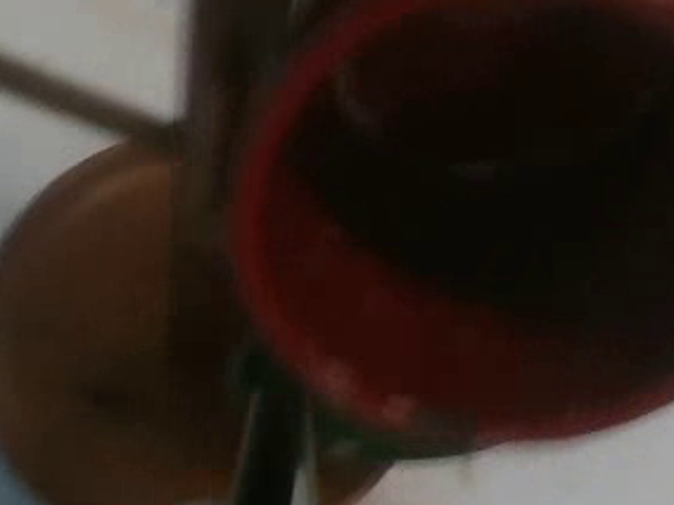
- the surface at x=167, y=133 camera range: 34.3 cm
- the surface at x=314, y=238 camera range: 29.1 cm
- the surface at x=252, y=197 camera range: 24.6 cm
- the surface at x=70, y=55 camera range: 52.7 cm
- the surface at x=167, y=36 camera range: 53.6 cm
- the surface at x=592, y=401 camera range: 27.7 cm
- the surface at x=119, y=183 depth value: 47.1 cm
